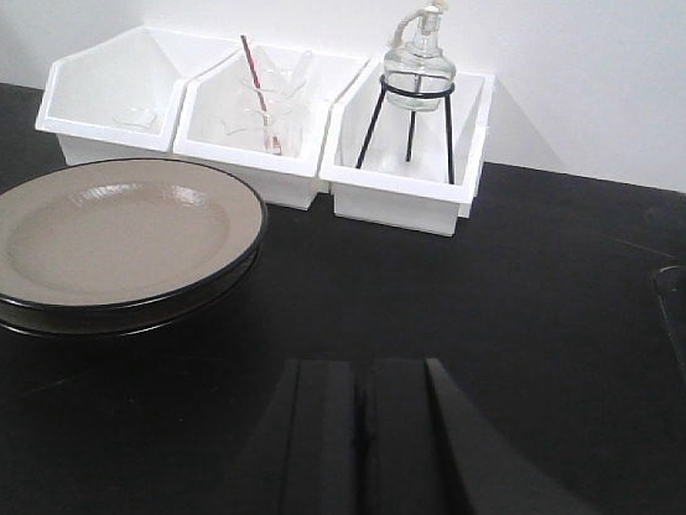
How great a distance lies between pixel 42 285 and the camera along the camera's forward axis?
17.55 inches

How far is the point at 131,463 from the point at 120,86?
20.92 inches

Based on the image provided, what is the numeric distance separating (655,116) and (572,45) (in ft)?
0.436

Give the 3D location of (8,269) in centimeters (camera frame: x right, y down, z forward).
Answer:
(-23.8, 0.8, 45.1)

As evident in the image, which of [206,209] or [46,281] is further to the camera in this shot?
[206,209]

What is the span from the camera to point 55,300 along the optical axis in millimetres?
402

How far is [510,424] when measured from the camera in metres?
0.433

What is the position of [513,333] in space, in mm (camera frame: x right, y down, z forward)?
(142, 64, 513)

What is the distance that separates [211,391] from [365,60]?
48.8cm

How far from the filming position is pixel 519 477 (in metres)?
0.079

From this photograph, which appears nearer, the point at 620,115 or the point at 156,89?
the point at 620,115

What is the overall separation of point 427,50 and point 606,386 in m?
0.368

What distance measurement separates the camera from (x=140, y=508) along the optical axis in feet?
1.204

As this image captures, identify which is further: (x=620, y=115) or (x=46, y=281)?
(x=620, y=115)

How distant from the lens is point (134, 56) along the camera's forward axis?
2.592ft

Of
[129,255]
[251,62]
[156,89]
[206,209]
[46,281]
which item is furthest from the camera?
[156,89]

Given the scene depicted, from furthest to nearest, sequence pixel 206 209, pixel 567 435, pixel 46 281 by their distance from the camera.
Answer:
1. pixel 206 209
2. pixel 46 281
3. pixel 567 435

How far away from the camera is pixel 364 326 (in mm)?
510

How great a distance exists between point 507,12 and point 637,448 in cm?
50.2

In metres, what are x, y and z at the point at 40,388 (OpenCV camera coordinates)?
(-0.209, 0.090, 0.439)

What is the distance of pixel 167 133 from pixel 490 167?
0.401 m

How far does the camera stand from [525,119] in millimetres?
764

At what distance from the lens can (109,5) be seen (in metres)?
0.824
